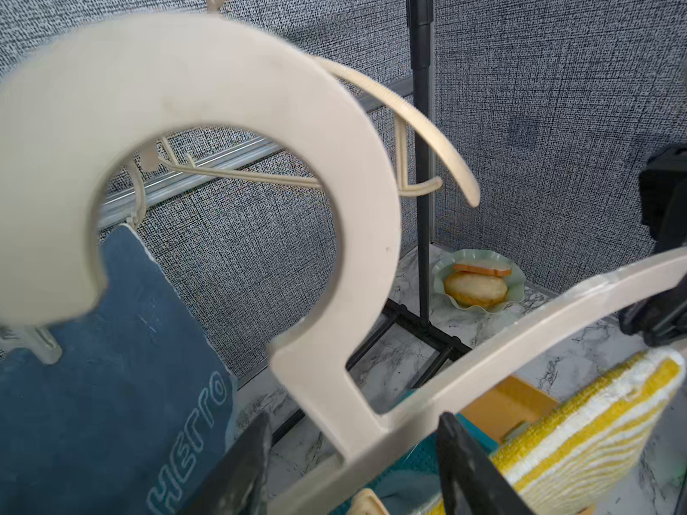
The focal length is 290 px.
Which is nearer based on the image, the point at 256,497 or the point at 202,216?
the point at 256,497

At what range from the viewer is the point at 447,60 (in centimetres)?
71.1

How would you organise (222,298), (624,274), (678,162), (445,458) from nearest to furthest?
(445,458) → (624,274) → (678,162) → (222,298)

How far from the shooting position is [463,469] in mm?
64

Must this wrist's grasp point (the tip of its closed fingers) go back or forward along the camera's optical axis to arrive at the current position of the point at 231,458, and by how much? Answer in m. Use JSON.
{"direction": "back", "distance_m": 0.024}

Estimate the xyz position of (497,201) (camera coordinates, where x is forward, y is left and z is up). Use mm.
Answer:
(778, -418, 143)

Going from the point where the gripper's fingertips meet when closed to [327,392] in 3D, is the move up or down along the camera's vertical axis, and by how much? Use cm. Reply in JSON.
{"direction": "up", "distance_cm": 1.8}

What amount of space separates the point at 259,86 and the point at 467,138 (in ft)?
2.735

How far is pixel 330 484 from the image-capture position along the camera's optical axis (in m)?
0.087

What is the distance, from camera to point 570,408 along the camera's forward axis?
0.448 feet

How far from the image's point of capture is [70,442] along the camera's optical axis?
0.686ft

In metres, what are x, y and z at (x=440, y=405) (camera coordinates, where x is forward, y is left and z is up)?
(0.099, -0.034, -0.048)

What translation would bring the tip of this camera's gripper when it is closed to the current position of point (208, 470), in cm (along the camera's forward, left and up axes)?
(25.7, 16.7, -19.3)

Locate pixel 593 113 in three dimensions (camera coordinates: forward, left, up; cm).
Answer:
(55.2, -48.3, 26.0)

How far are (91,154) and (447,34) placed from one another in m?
0.846

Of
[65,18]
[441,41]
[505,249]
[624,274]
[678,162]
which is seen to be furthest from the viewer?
[505,249]

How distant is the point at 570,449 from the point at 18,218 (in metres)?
0.198

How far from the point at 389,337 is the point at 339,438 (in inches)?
26.00

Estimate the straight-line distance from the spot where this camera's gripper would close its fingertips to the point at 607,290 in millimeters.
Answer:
116

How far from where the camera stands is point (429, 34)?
1.133ft

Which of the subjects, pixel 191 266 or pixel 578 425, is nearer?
pixel 578 425

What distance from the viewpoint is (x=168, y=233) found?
54.6 cm

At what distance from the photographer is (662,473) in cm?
43.9

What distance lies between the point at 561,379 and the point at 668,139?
1.473ft

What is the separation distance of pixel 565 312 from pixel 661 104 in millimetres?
639

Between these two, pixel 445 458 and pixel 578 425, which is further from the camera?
pixel 578 425

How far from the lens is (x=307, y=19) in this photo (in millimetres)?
580
